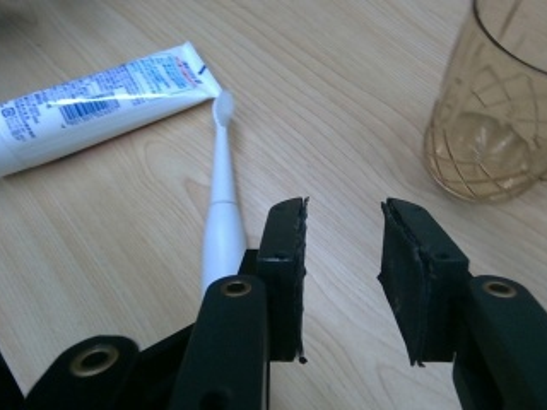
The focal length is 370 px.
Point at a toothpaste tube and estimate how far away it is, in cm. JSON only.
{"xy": [41, 125], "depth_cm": 21.5}
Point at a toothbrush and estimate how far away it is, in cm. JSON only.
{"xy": [223, 246], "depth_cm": 20.0}
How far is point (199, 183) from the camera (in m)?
0.232
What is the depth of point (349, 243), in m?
0.212
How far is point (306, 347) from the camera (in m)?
0.187
